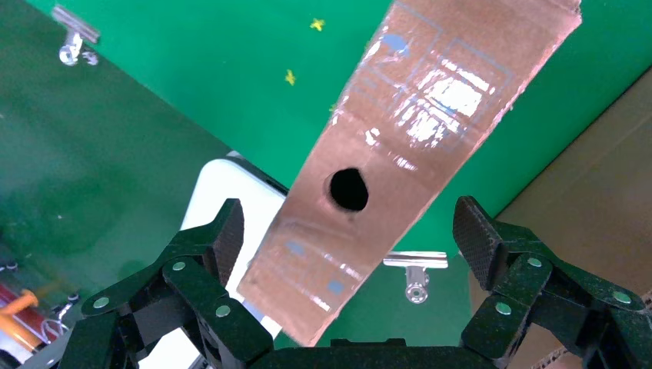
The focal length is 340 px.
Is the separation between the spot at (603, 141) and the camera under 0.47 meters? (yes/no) Yes.
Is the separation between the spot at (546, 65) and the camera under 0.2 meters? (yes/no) No.
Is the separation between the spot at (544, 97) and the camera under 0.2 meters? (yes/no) No.
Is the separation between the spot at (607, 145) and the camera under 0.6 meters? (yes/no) Yes.
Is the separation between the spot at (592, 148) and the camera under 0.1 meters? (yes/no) No.
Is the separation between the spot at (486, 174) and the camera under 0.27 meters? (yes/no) No.
